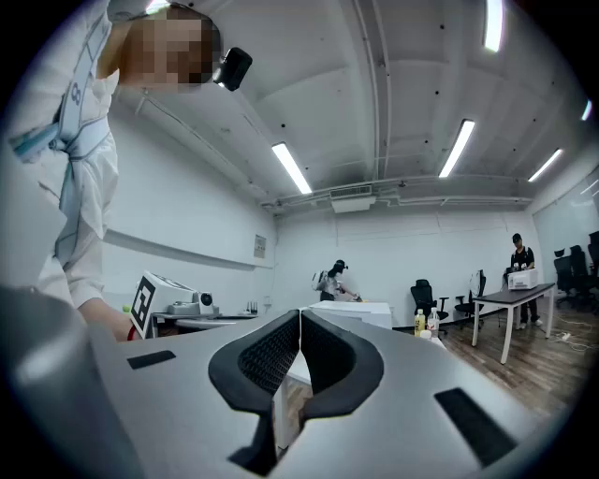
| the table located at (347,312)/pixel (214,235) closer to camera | The table located at (347,312) |
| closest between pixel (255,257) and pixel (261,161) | Pixel (261,161) |
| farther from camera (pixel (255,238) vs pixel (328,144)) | Pixel (255,238) |
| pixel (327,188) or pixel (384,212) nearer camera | Pixel (327,188) |
